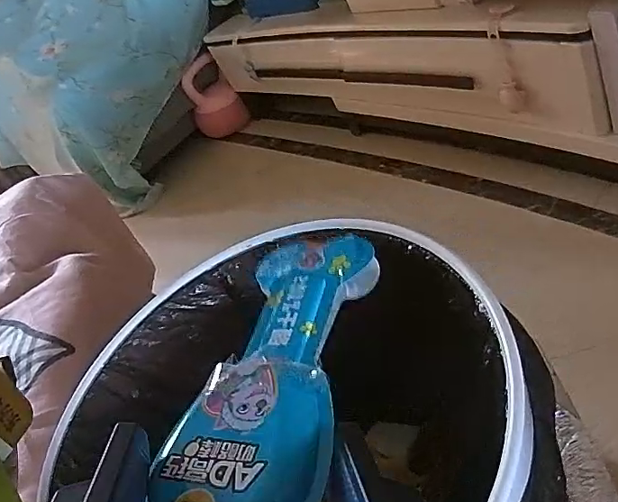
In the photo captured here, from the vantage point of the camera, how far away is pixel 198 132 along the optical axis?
1572 millimetres

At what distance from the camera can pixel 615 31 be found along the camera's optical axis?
61.5cm

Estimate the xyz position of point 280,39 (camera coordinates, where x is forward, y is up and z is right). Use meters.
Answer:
(1.164, 0.467, -0.051)

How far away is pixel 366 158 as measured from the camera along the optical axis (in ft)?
3.670

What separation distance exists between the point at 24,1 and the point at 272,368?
1792 millimetres

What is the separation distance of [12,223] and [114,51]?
1040mm

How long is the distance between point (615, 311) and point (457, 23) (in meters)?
0.484

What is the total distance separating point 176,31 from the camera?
1374 millimetres

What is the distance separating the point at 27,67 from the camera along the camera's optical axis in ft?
4.578

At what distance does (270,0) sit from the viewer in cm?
120.4

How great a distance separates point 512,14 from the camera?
73.3 cm

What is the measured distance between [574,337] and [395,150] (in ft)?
1.871

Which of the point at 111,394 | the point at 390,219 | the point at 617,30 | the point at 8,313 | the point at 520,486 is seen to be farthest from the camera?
the point at 390,219

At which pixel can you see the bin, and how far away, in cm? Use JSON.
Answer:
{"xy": [519, 397], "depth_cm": 13.6}

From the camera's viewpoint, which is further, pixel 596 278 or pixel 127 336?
pixel 596 278

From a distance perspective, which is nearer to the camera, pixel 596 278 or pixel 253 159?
pixel 596 278

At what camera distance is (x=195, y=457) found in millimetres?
110

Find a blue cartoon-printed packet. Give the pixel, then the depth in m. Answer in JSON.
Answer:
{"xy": [258, 442], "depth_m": 0.111}

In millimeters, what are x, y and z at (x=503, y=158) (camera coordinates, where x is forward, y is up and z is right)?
(903, 160, 334)
